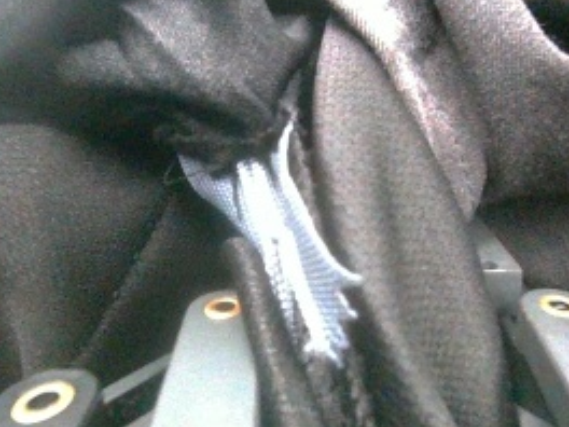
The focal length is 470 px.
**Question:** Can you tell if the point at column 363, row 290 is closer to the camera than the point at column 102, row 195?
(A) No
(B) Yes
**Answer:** B

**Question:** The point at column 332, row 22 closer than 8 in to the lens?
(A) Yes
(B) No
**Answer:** A

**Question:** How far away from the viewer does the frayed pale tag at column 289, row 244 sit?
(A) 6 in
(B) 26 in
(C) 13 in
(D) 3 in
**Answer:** D

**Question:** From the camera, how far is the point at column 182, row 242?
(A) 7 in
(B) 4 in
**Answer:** B

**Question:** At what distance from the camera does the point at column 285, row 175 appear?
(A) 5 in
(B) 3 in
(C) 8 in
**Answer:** B

